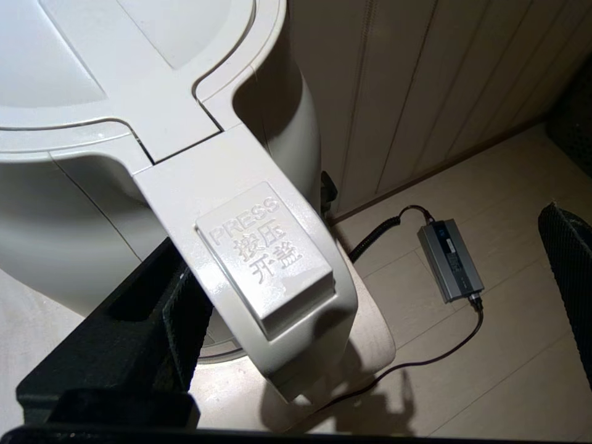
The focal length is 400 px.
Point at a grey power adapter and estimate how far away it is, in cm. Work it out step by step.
Pixel: (444, 248)
Edge pixels: (433, 221), (465, 297)
Apparent span = √((465 - 433)² + (297 - 221)²) = 82 px
Physical span ≈ 22.8 cm
Distance from the camera = focal length × physical span / apparent span = 400 × 22.8 / 82 = 111.2 cm
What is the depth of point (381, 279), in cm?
110.0
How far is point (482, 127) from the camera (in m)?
1.150
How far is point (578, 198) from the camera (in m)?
1.268
